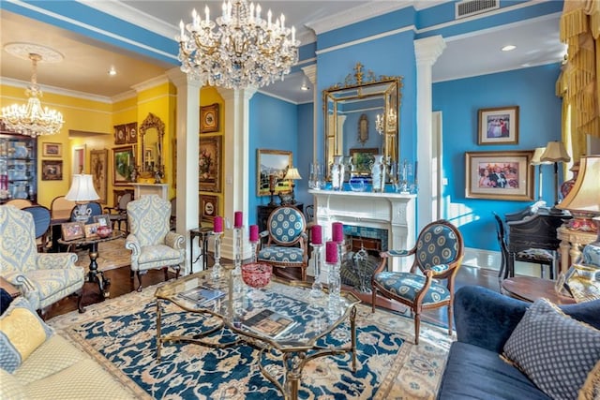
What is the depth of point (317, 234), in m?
2.00
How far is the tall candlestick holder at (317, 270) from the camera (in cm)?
206.8
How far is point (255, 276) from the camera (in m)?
2.15
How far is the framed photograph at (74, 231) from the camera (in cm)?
339.8
